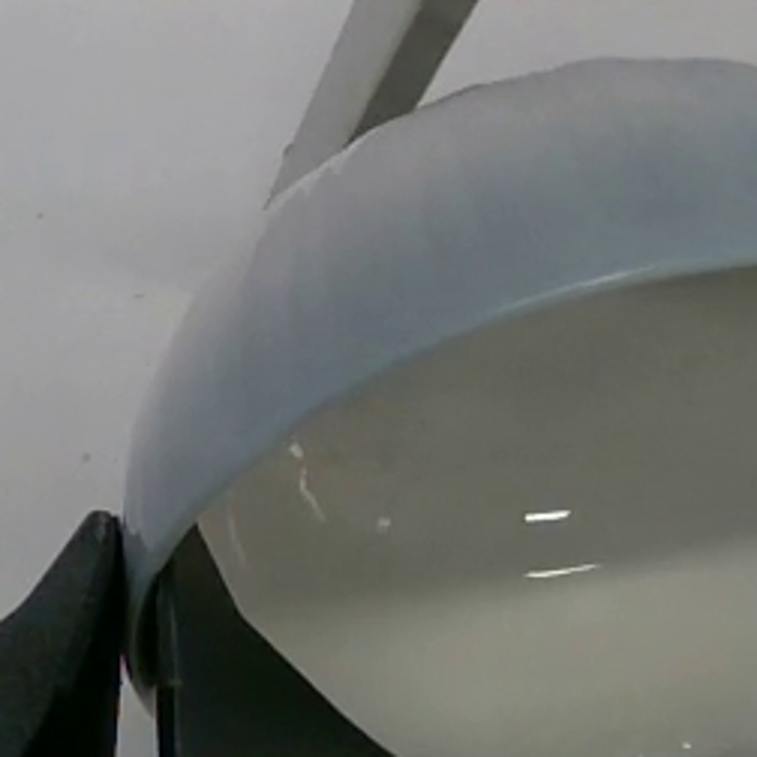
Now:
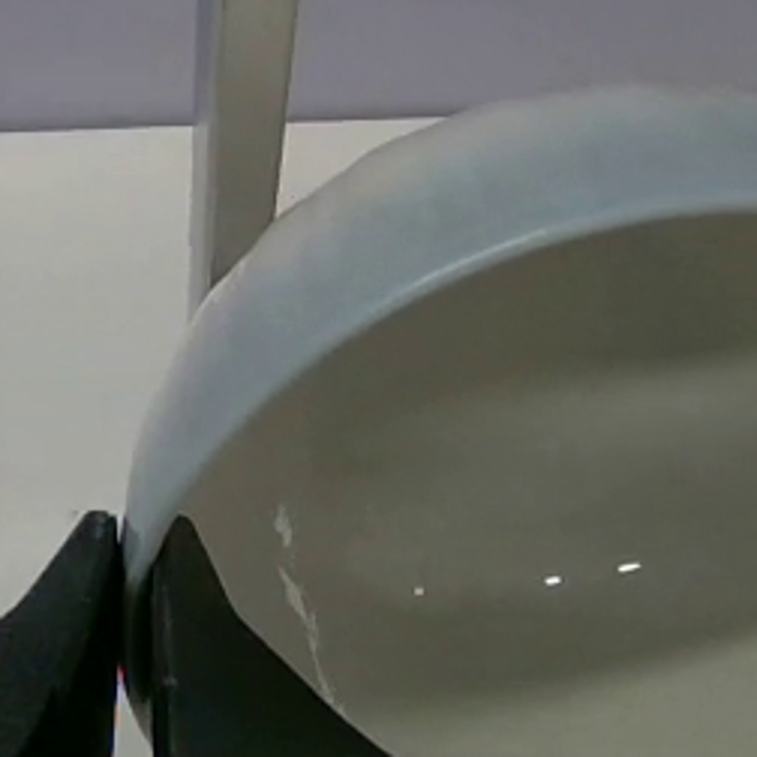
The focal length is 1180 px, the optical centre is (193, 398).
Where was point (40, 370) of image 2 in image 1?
[89, 153]
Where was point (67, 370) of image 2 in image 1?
[115, 155]
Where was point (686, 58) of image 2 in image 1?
out of view
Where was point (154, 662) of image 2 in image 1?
on the gripper
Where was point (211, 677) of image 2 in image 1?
on the gripper
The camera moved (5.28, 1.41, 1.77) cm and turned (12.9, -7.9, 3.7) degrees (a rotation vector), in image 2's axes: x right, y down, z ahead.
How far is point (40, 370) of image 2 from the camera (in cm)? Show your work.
Same point in image 1: (89, 153)
Lens distortion: small
With the camera's turn undone = (89, 153) rotated by (-12.9, 7.9, -3.7) degrees = (246, 424)
Shift in x = 246 - 40 = 206 px
Pixels from centre = 246 - 193 = 53 px
Depth = (focal length * move right - pixels from centre * move ahead) / shift = (1180 * 5.28 - 53 * 1.77) / 206 = (6230.4 - 93.81) / 206 = 6136.59 / 206 = 29.8 cm
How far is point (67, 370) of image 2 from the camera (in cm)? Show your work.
Same point in image 1: (115, 155)
Lens distortion: small
With the camera's turn undone = (115, 155) rotated by (-12.9, 7.9, -3.7) degrees = (272, 424)
Shift in x = 272 - 67 = 205 px
Pixels from centre = 272 - 193 = 79 px
Depth = (focal length * move right - pixels from centre * move ahead) / shift = (1180 * 5.28 - 79 * 1.77) / 205 = (6230.4 - 139.83) / 205 = 6090.57 / 205 = 29.7 cm
